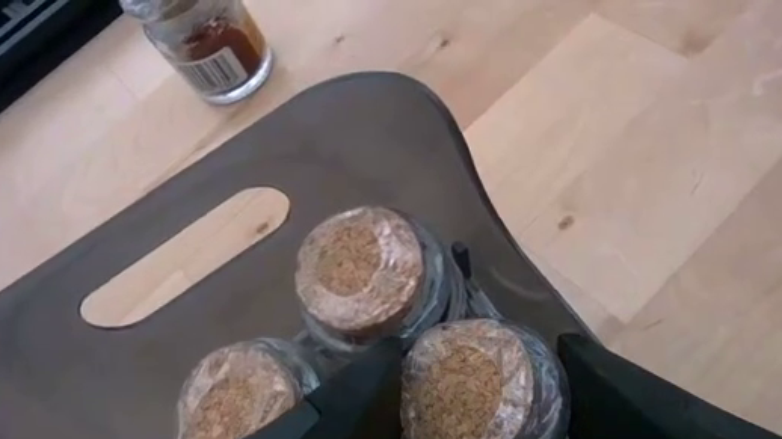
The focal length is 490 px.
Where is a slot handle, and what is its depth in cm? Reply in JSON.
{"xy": [189, 258], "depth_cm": 19.7}
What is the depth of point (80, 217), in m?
0.21
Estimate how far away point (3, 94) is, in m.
0.25
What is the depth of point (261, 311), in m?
0.18
